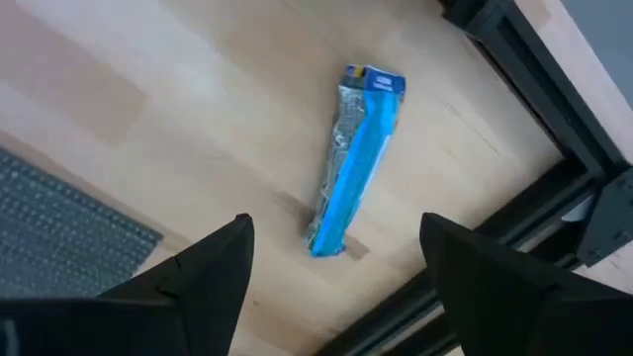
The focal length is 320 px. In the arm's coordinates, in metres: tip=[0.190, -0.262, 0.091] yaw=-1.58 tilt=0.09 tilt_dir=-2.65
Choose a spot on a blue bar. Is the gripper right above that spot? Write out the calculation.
Blue bar: at (358, 157)
Spot straight below the gripper: (325, 139)
Error right in the image: about 0.017 m
Error up in the image: about -0.003 m
Image right, in the arm's axes = (cos(yaw), sin(yaw)) = (cos(-1.58), sin(-1.58)) = (-0.009, -1.000)
Image up, in the arm's axes = (-sin(yaw), cos(yaw)) = (1.000, -0.009)
Move = error right * image right + error up * image up = 0.017 * (-0.009, -1.000) + (-0.003) * (1.000, -0.009) = (-0.003, -0.017) m
New position = tip + move = (0.190, -0.262) + (-0.003, -0.017) = (0.187, -0.279) m
Length of the move = sqrt((-0.003)^2 + (-0.017)^2) = 0.017 m
Lined up (within 0.02 m)? 0.017 < 0.02, so yes
